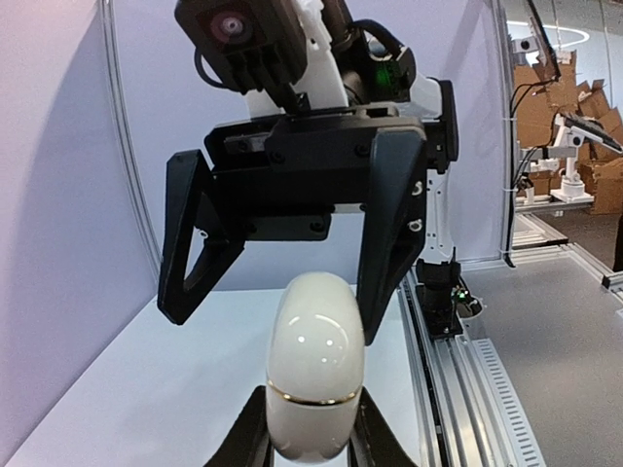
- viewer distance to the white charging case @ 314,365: 65 mm.
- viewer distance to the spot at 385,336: 626 mm.
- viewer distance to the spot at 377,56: 235 mm.
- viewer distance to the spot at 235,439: 63 mm.
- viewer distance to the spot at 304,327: 71 mm.
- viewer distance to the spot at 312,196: 171 mm.
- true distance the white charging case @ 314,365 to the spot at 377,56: 243 mm.
